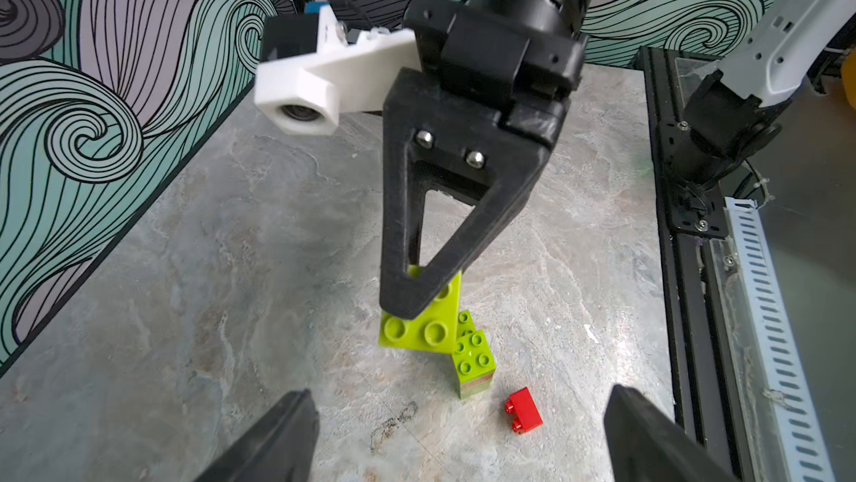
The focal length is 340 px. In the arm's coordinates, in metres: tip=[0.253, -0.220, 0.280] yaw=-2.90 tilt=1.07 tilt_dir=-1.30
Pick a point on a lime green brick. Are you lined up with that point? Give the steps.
Lime green brick: at (427, 322)
Going straight down, the gripper lands at: (471, 443)
Offset right in the picture ≈ -0.014 m
Offset up in the picture ≈ 0.031 m
Picture right, in the arm's axes = (cos(yaw), sin(yaw)) = (cos(-2.90), sin(-2.90)) = (-0.971, -0.239)
Picture up, in the arm's axes = (-sin(yaw), cos(yaw)) = (0.239, -0.971)
Move = offset right × picture right + offset up × picture up = -0.014 × (-0.971, -0.239) + 0.031 × (0.239, -0.971) = (0.021, -0.027) m
Target = tip + move = (0.253, -0.220) + (0.021, -0.027) = (0.274, -0.247) m
Distance to move = √(0.021² + (-0.027)²) = 0.034 m
Lined up (within 0.02 m)? 0.034 ≥ 0.02, so no
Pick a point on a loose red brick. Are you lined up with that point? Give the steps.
Loose red brick: at (524, 409)
Going straight down, the gripper lands at: (471, 443)
Offset right in the picture ≈ 0.051 m
Offset up in the picture ≈ 0.024 m
Picture right, in the arm's axes = (cos(yaw), sin(yaw)) = (cos(-2.90), sin(-2.90)) = (-0.971, -0.239)
Picture up, in the arm's axes = (-sin(yaw), cos(yaw)) = (0.239, -0.971)
Move = offset right × picture right + offset up × picture up = 0.051 × (-0.971, -0.239) + 0.024 × (0.239, -0.971) = (-0.044, -0.035) m
Target = tip + move = (0.253, -0.220) + (-0.044, -0.035) = (0.209, -0.255) m
Distance to move = √((-0.044)² + (-0.035)²) = 0.056 m
Lined up (within 0.02 m)? 0.056 ≥ 0.02, so no
